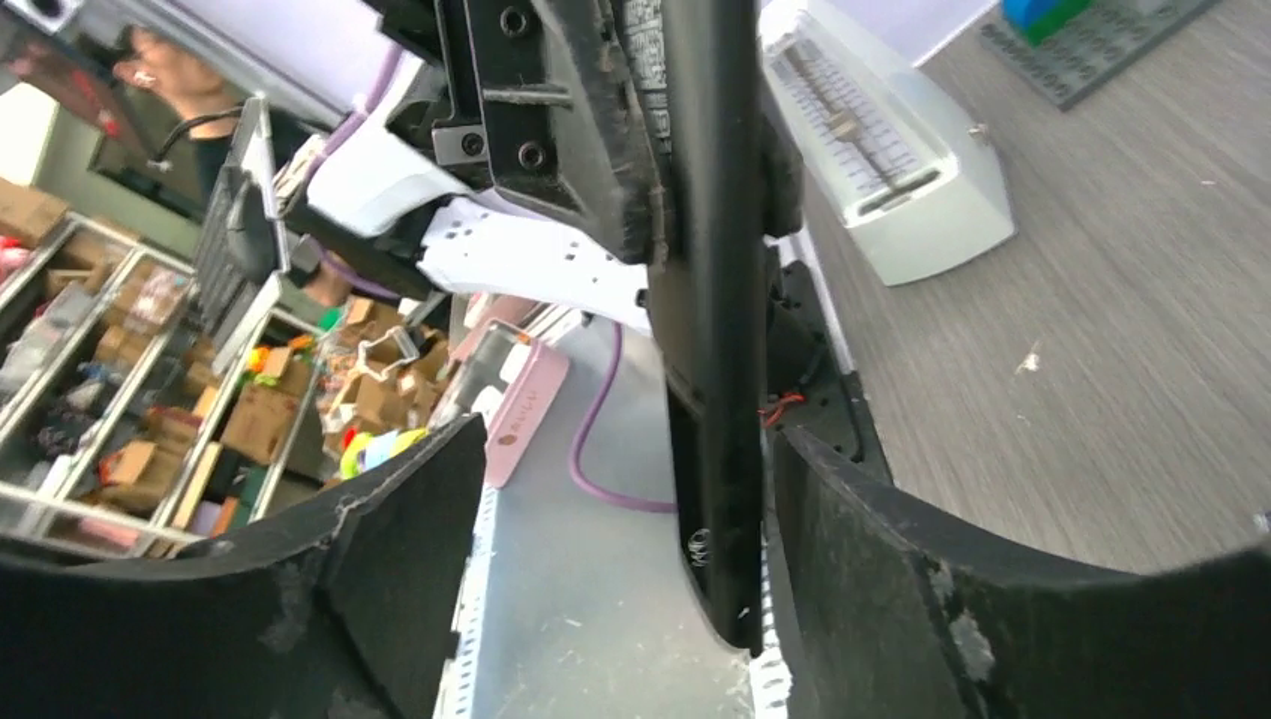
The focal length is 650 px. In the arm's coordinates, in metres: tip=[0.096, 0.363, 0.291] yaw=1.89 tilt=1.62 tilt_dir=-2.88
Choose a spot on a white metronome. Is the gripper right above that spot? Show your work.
White metronome: pixel (898, 150)
Spot straight below the gripper: (1075, 695)
Gap right in the image ≈ 0.058 m, after correcting for the viewing angle (in raw pixels, the point is left of the landing spot)
Gap up in the image ≈ 0.280 m
Image right, in the arm's axes = (cos(yaw), sin(yaw)) = (cos(1.89), sin(1.89)) = (-0.314, 0.949)
Image up, in the arm's axes = (-sin(yaw), cos(yaw)) = (-0.949, -0.314)
Move = gap right × image right + gap up × image up = 0.058 × (-0.314, 0.949) + 0.280 × (-0.949, -0.314) = (-0.284, -0.033) m
Goal = tip + move = (0.096, 0.363) + (-0.284, -0.033) = (-0.188, 0.330) m
Length of the move = √((-0.284)² + (-0.033)²) = 0.286 m
Lined up (within 0.02 m)? 0.286 ≥ 0.02, so no
